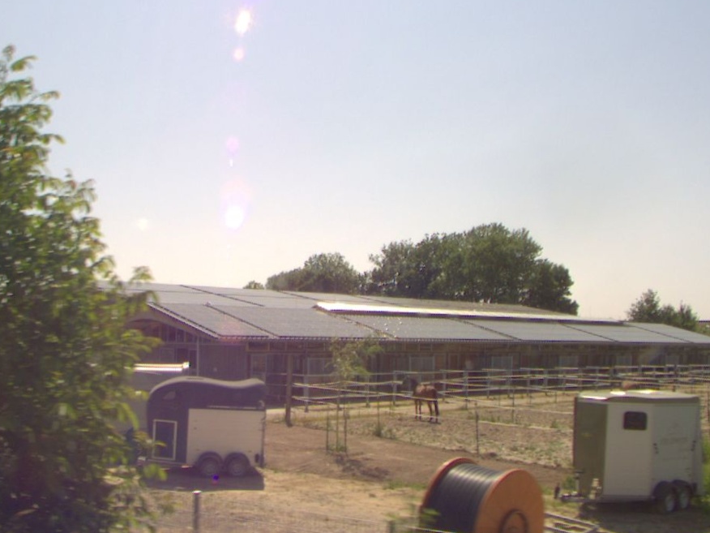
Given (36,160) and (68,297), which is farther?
(36,160)

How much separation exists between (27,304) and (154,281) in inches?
49.7

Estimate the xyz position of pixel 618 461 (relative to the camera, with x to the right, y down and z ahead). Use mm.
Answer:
(6005, 4387, 19518)

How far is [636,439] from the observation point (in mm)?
19684

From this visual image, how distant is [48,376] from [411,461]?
61.1ft

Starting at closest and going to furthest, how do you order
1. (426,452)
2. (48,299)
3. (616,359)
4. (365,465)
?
(48,299), (365,465), (426,452), (616,359)

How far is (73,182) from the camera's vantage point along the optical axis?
703cm

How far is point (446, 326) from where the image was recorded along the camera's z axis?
192 ft

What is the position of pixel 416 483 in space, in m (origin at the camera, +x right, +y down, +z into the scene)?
(1.62, 5.67, 21.74)

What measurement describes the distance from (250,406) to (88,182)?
1473 centimetres

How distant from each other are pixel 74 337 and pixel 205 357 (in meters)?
39.8

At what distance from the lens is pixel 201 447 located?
21547mm

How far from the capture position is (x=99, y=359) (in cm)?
745

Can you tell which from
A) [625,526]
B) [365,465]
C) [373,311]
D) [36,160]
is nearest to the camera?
[36,160]

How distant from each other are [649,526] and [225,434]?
10.6m

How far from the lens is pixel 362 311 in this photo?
56.9 metres

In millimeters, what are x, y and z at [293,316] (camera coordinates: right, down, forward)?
(-3919, 3032, 49990)

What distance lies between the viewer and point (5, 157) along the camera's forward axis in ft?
24.4

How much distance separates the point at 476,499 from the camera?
1046cm

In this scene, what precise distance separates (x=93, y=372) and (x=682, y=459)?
1719 cm

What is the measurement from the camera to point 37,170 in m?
6.53

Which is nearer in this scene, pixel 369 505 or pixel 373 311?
pixel 369 505

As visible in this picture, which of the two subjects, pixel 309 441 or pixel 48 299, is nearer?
pixel 48 299
